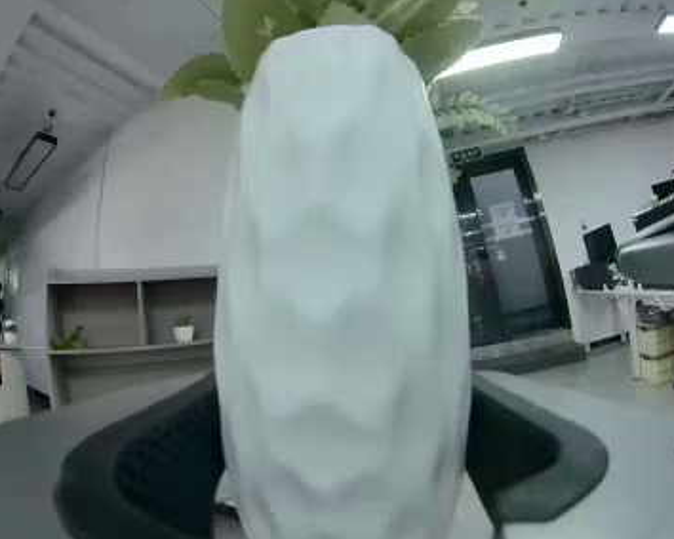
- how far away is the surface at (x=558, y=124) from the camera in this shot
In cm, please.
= 255.6
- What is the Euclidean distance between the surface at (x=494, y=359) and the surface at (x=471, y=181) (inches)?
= 86.5
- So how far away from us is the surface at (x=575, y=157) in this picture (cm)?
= 282.0
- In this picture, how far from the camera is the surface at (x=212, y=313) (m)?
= 1.014
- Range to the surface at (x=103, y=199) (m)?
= 1.921
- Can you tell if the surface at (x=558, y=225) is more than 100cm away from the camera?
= yes
